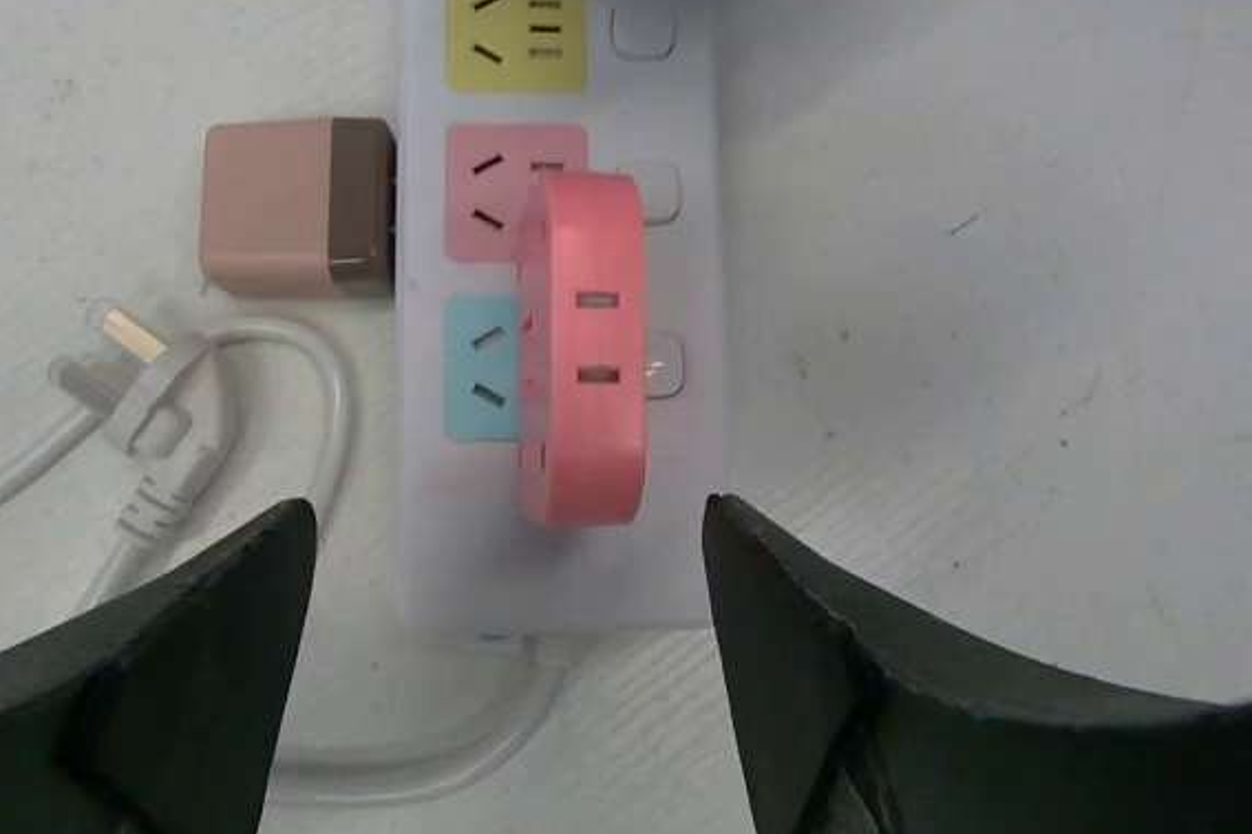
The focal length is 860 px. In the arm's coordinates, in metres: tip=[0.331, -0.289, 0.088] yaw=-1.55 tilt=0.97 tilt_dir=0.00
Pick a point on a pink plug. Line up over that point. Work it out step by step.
Pink plug: at (581, 460)
Going straight down, the gripper lands at: (513, 505)
Gap right in the picture ≈ 0.012 m
Gap up in the picture ≈ 0.009 m
Picture right, in the arm's axes = (cos(yaw), sin(yaw)) = (cos(-1.55), sin(-1.55)) = (0.021, -1.000)
Picture up, in the arm's axes = (-sin(yaw), cos(yaw)) = (1.000, 0.021)
Move = gap right × picture right + gap up × picture up = 0.012 × (0.021, -1.000) + 0.009 × (1.000, 0.021) = (0.009, -0.012) m
Goal = tip + move = (0.331, -0.289) + (0.009, -0.012) = (0.340, -0.301) m
Length of the move = √(0.009² + (-0.012)²) = 0.015 m
Lined up already (within 0.02 m)? 0.015 < 0.02, so yes
